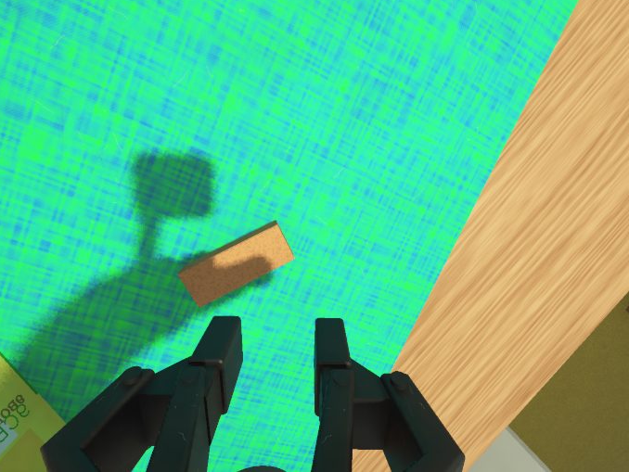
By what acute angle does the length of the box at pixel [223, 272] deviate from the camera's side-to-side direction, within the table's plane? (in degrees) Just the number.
25
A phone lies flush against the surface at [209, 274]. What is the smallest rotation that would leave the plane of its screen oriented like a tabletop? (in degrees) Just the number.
0
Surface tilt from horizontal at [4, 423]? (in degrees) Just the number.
90
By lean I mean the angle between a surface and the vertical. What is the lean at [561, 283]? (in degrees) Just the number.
90
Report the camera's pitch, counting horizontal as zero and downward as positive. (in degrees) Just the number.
72
